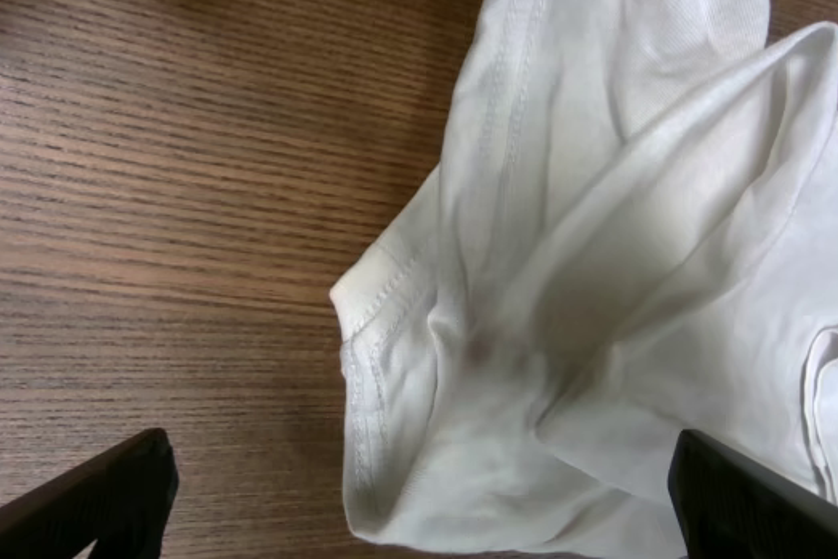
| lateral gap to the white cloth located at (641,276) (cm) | 6.0 right |
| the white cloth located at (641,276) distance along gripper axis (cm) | 5.7 |
